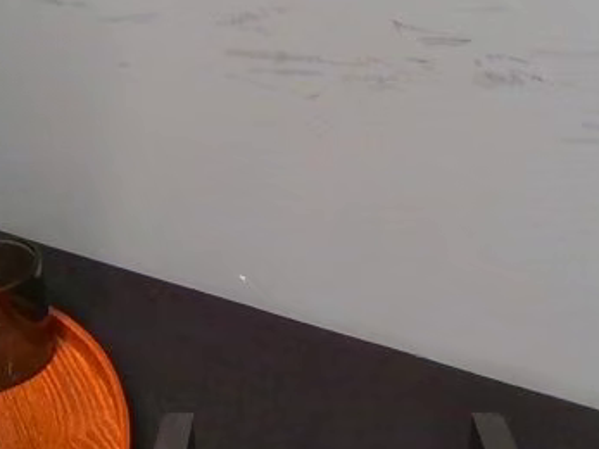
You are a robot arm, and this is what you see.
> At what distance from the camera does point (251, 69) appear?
about 39.5 centimetres
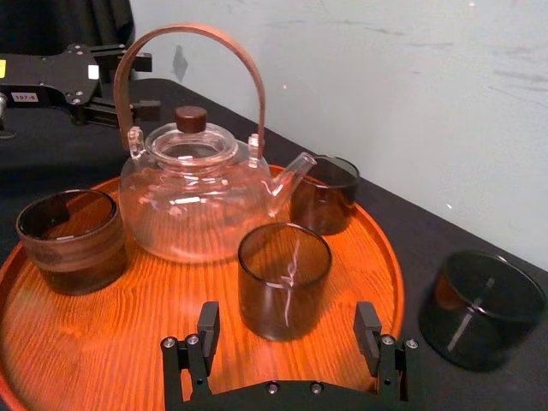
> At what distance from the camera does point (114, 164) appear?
about 46.5 centimetres
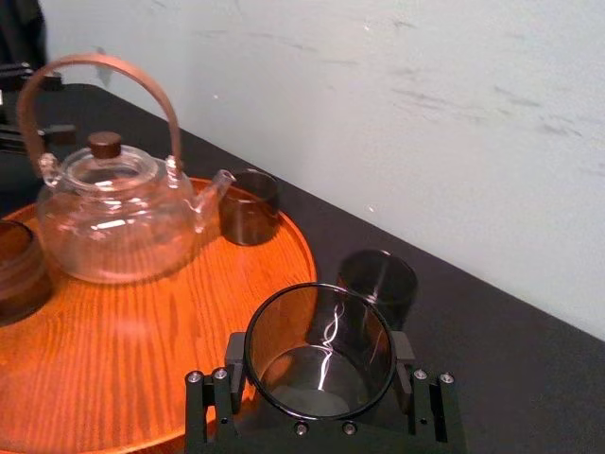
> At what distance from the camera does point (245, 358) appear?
about 16.3 centimetres
